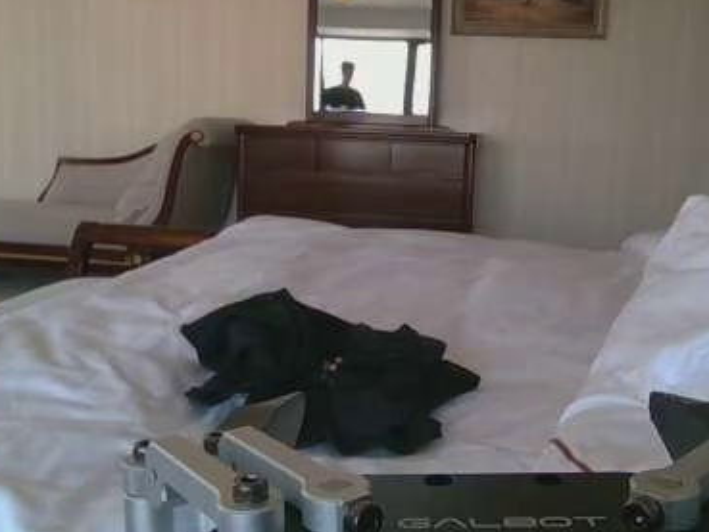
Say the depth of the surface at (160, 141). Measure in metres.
It's roughly 4.000 metres from the lens.
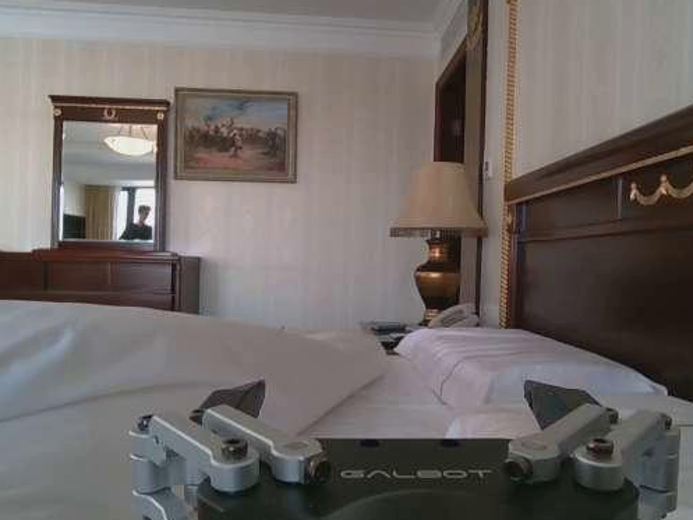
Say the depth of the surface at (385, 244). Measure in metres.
It's roughly 3.665 metres from the lens.
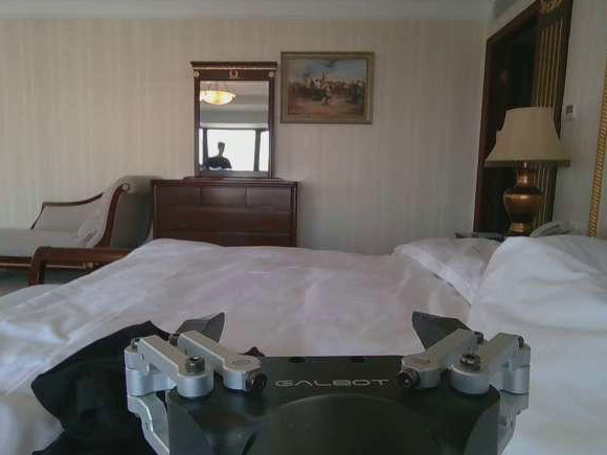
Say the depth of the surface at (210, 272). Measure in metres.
It's roughly 1.205 metres from the lens.
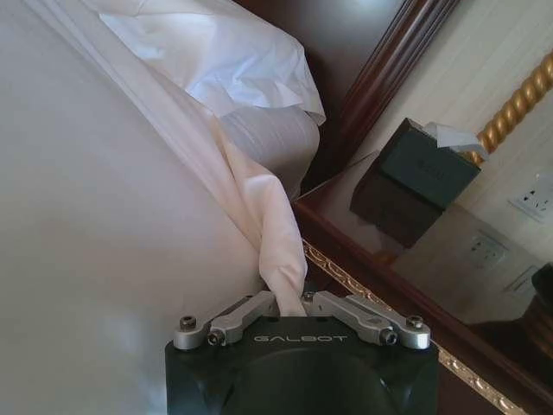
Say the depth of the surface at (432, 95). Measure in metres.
It's roughly 0.786 metres from the lens.
